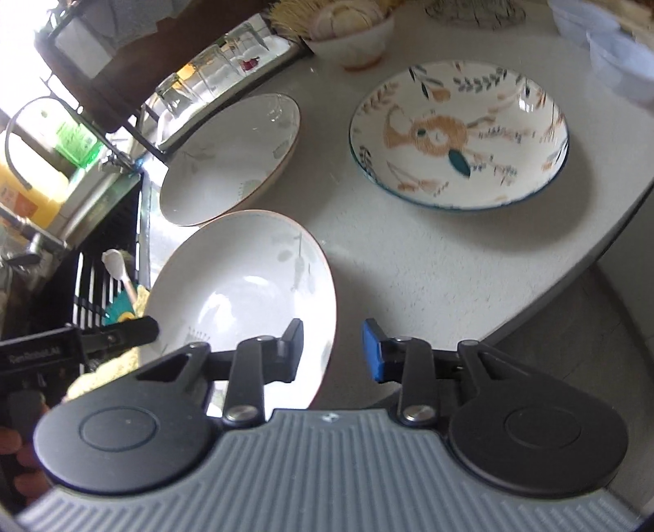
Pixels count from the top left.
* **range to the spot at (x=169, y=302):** 24.5 cm
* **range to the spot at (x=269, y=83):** 40.0 cm
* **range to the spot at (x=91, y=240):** 46.5 cm
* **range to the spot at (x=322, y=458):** 4.3 cm
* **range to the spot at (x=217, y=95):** 42.9 cm
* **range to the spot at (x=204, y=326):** 24.4 cm
